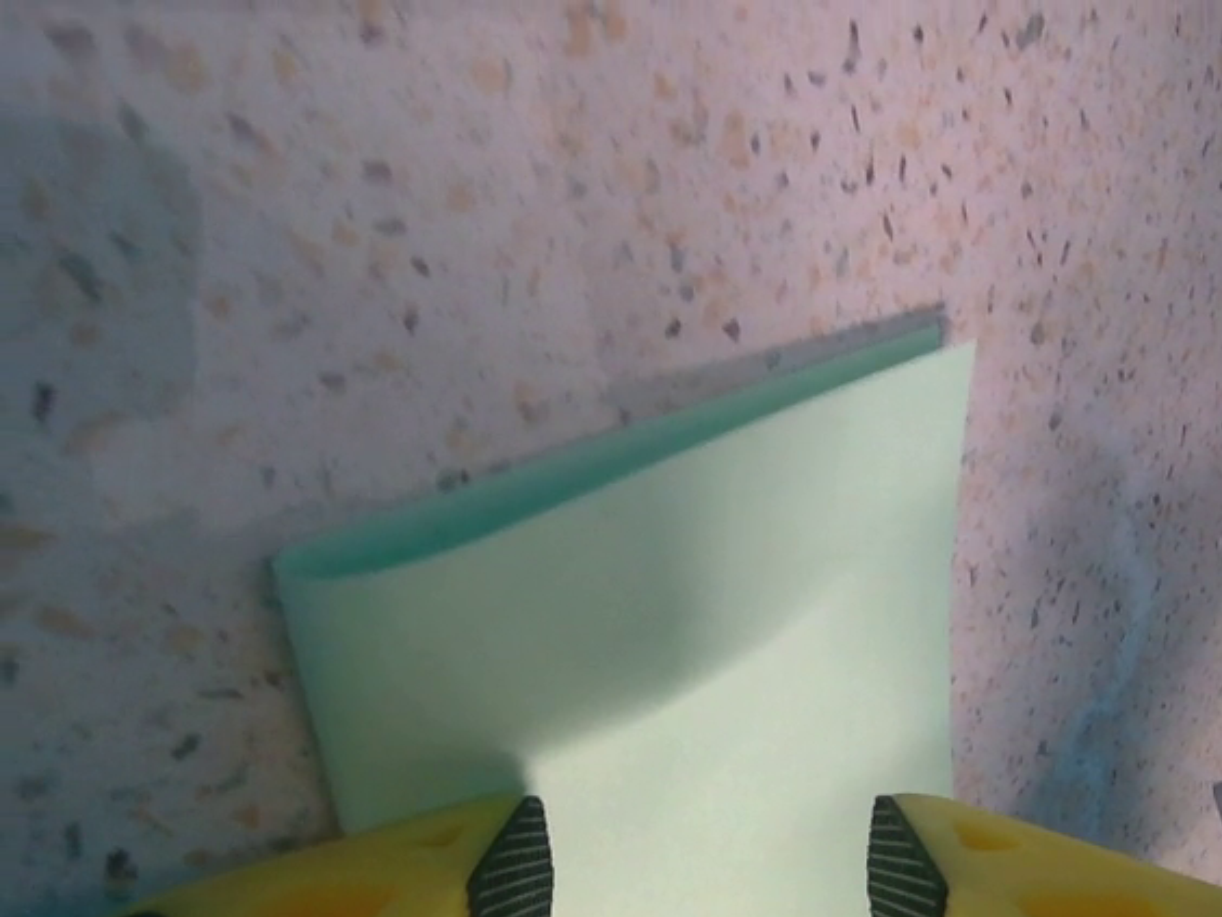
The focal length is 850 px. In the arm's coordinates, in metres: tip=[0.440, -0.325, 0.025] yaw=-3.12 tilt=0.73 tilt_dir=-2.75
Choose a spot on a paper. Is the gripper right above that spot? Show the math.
Paper: at (672, 629)
Where the gripper would land: (636, 780)
Error right in the image ~ 0.004 m
Error up in the image ~ 0.019 m
Image right, in the arm's axes = (cos(yaw), sin(yaw)) = (cos(-3.12), sin(-3.12)) = (-1.000, -0.022)
Image up, in the arm's axes = (-sin(yaw), cos(yaw)) = (0.022, -1.000)
Move = error right * image right + error up * image up = 0.004 * (-1.000, -0.022) + 0.019 * (0.022, -1.000) = (-0.004, -0.019) m
Target = tip + move = (0.440, -0.325) + (-0.004, -0.019) = (0.436, -0.344) m
Distance to move = sqrt((-0.004)**2 + (-0.019)**2) = 0.019 m
Lined up (within 0.02 m)? 0.019 < 0.02, so yes
